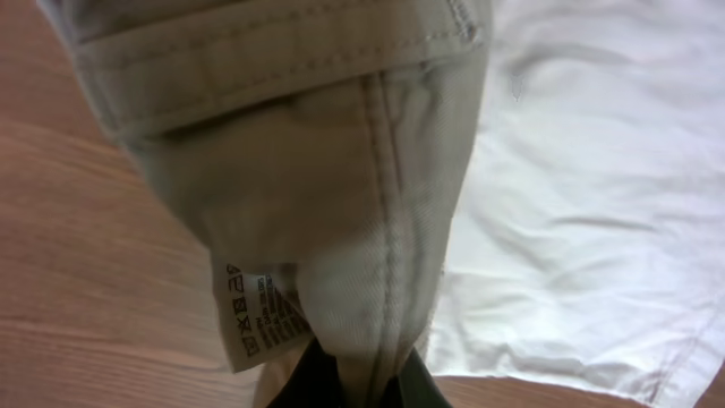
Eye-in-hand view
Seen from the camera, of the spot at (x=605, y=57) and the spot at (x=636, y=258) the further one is the spot at (x=636, y=258).
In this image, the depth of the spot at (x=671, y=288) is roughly 29.7 cm.
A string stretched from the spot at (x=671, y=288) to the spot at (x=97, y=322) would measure 47.2 cm.
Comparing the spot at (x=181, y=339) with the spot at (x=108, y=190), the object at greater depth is the spot at (x=181, y=339).
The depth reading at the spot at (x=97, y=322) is 30.2 cm.
